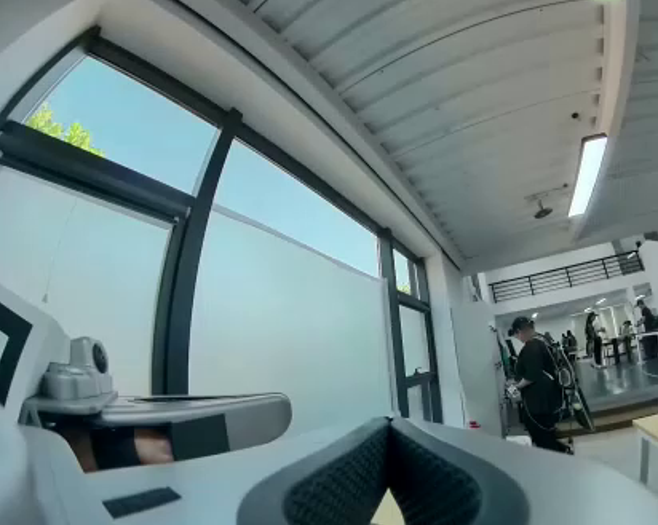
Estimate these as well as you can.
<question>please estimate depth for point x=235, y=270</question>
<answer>About 4.0 feet</answer>
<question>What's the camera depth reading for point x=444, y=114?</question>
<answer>About 4.8 feet</answer>
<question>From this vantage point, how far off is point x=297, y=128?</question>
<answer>About 4.8 feet</answer>
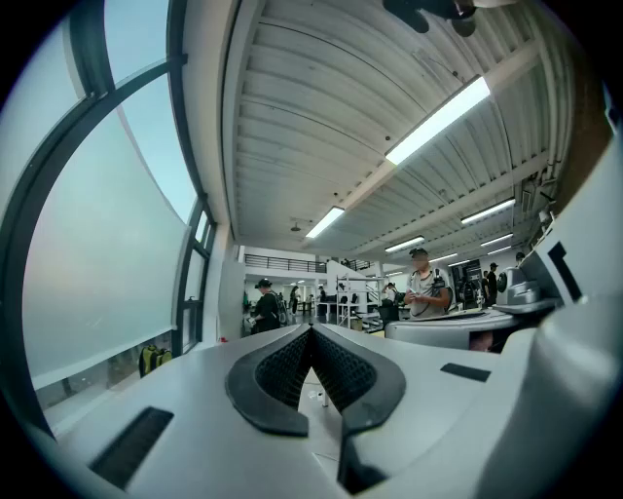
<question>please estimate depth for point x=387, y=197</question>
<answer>About 7.4 feet</answer>
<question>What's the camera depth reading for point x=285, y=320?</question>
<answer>About 7.2 feet</answer>
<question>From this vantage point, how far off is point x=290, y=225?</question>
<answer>About 10.9 feet</answer>
